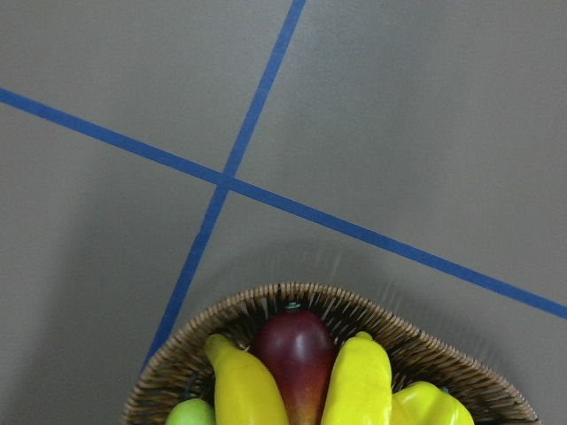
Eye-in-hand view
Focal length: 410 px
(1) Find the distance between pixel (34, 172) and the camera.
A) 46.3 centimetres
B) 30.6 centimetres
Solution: B
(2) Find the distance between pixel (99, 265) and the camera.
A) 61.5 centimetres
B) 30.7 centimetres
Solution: B
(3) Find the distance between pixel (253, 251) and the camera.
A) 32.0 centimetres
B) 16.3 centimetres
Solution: A
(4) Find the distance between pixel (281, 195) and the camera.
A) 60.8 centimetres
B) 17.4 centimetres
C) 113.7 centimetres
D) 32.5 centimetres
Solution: D
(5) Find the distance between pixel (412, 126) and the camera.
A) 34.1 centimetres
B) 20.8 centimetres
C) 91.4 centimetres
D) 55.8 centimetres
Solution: A
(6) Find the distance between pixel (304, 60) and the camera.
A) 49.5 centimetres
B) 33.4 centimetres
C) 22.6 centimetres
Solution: B
